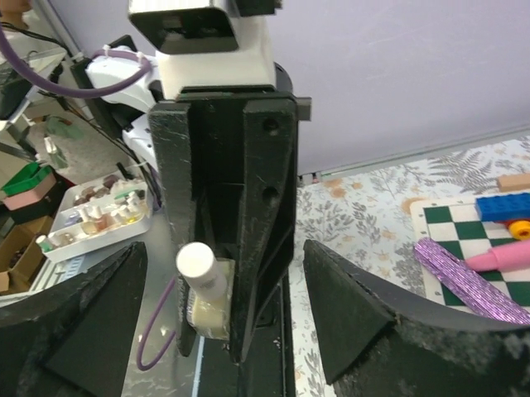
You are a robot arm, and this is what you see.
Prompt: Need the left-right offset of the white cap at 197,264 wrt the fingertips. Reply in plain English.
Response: The lateral move that lines the hand up with the white cap at 197,264 is 1 cm to the left.

